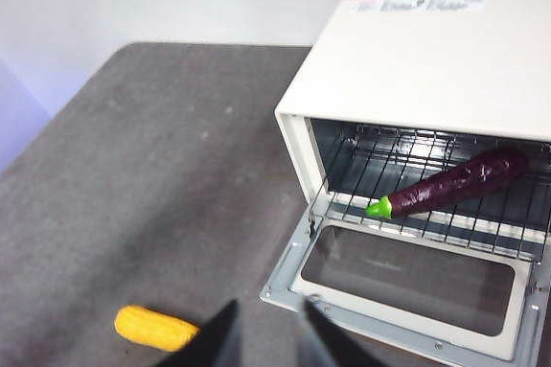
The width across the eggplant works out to 3.9 centimeters.
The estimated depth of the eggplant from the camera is 44.9 centimeters.
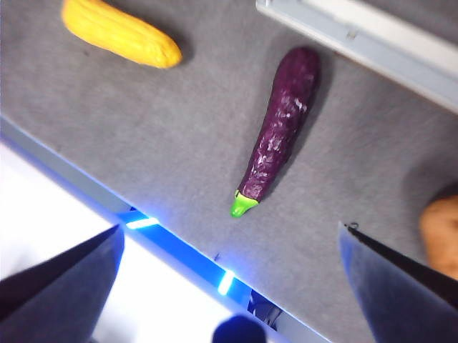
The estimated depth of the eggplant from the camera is 28.3 centimeters.
